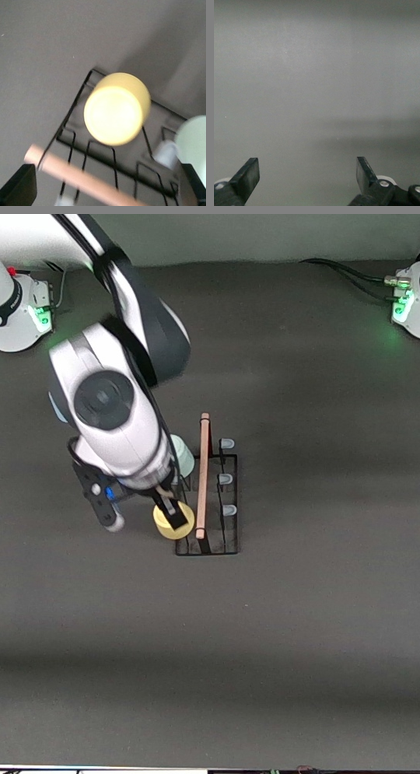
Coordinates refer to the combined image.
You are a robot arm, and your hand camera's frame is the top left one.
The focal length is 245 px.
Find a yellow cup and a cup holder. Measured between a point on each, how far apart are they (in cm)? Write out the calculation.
Yellow cup: at (115, 109), depth ≈ 22.6 cm
Cup holder: at (104, 149), depth ≈ 40.4 cm
Offset across the image ≈ 8.6 cm
Depth offset = 40.4 − 22.6 = 17.8 cm
Total distance = √(offset across the image² + depth offset²) = √(8.6² + 17.8²) = 19.8 cm
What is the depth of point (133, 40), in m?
0.369
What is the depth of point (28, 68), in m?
0.376
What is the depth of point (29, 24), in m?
0.363
